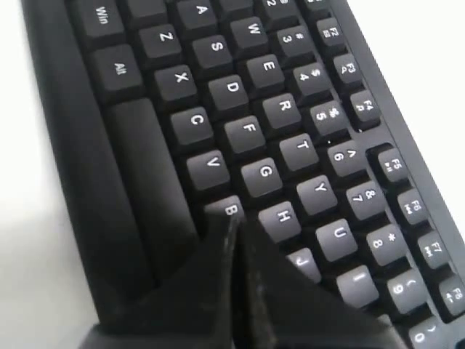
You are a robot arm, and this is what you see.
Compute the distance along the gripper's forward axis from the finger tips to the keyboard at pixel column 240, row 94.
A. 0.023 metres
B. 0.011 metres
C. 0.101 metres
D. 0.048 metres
D
